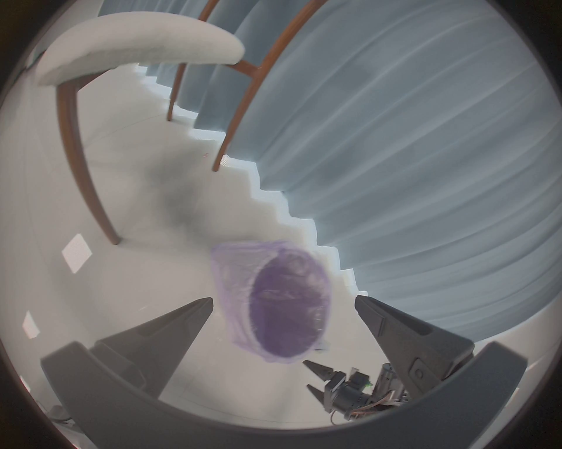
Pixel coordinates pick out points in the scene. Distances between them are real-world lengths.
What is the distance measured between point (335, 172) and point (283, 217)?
307 millimetres

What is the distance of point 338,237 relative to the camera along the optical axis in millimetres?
618

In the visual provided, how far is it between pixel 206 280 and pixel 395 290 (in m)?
0.96

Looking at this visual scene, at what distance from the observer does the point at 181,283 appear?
0.36m

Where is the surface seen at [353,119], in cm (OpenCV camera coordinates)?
(21.0, -30.8, 36.0)

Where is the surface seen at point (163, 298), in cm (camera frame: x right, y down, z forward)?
(-31.3, 19.7, 31.4)

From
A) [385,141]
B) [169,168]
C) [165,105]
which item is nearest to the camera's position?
[385,141]

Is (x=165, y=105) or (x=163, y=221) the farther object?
(x=165, y=105)

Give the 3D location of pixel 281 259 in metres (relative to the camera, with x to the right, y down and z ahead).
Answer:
(0.000, 0.072, 0.306)

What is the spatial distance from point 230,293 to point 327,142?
501 millimetres

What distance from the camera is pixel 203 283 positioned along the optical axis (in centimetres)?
39.6

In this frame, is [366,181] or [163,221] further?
[366,181]

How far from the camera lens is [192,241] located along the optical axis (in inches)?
16.56

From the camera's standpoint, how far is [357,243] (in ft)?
2.33

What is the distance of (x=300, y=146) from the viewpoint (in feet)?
1.45

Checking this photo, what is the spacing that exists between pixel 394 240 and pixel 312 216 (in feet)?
1.28

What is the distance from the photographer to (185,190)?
460 mm

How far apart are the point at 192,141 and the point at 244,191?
0.32 m

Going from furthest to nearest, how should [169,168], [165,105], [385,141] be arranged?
[165,105] > [169,168] > [385,141]

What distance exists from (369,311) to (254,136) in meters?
0.62

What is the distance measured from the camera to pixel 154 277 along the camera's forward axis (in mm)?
318

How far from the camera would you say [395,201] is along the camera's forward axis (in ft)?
1.48
